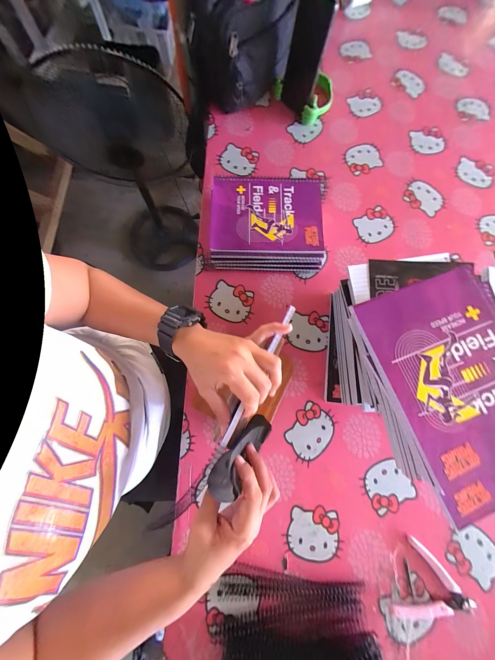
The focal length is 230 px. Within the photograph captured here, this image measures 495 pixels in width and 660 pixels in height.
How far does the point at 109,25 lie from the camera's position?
1334 mm

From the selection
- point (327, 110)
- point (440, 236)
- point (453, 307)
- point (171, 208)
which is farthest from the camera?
point (171, 208)

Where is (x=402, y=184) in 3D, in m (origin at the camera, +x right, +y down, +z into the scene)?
(0.328, -0.308, 0.492)

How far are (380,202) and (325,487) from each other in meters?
0.549

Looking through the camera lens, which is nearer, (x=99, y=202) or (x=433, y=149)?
(x=433, y=149)

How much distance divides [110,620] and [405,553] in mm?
403

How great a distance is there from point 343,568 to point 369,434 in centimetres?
19.7

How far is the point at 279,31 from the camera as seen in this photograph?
0.429 m

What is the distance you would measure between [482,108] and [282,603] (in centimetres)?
106.2

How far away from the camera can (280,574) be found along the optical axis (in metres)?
0.346

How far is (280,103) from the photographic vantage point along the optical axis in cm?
53.7

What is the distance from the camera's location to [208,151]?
1.688ft

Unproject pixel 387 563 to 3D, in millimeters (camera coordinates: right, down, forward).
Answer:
(213, 355, 353)

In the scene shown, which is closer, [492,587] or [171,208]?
[492,587]

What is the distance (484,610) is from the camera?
0.341 m

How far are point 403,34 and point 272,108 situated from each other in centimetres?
40.4

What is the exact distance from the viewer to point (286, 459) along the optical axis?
38.2 cm

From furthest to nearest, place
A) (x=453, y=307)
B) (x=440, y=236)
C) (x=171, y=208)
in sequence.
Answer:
(x=171, y=208) > (x=440, y=236) > (x=453, y=307)

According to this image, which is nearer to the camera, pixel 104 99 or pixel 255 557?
pixel 255 557

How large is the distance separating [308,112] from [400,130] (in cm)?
21.5

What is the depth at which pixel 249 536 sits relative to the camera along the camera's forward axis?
225mm

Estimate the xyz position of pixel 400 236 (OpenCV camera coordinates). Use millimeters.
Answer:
(309, -188, 468)

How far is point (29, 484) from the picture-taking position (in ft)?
0.587
